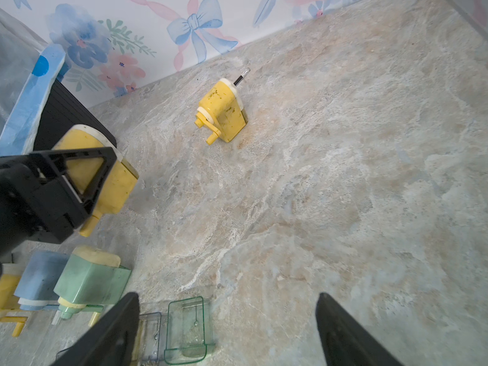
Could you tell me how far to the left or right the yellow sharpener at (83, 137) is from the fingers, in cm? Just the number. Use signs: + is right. -16
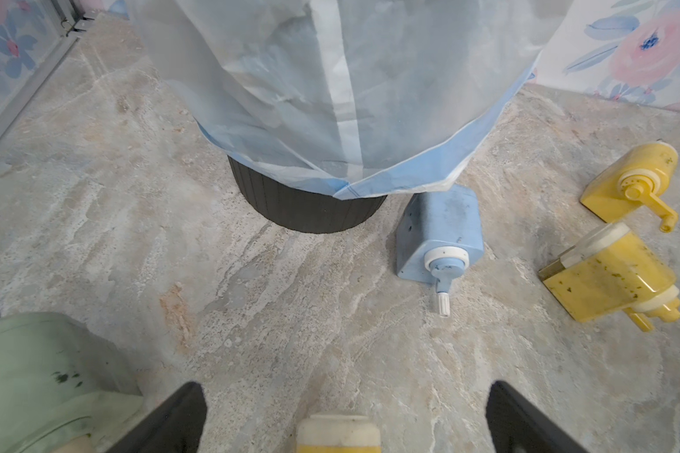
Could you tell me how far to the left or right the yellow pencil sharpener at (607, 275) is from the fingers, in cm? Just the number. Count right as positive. 24
